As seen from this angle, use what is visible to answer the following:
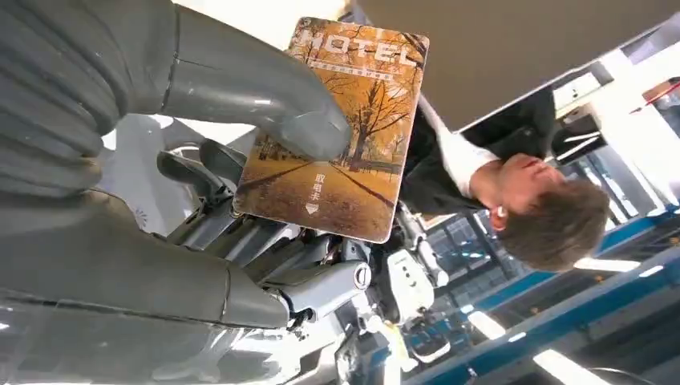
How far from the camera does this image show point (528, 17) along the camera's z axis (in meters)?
0.370

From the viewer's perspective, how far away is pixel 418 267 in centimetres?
199.3

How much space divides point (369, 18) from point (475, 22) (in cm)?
12.3

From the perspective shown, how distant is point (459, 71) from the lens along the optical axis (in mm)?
364

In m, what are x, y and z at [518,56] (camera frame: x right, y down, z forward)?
(0.183, -0.142, 0.355)

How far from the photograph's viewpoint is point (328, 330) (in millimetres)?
5261

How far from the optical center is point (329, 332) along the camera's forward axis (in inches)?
207.03

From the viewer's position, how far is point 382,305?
1910 millimetres

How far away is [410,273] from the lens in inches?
76.71

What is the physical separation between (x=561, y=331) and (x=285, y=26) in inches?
161.41

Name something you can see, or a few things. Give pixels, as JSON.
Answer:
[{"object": "card", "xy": [377, 120]}]

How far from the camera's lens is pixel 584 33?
1.142ft

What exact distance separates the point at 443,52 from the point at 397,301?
1.677 m

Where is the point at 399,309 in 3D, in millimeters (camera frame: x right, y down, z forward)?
(320, 619, 1877)
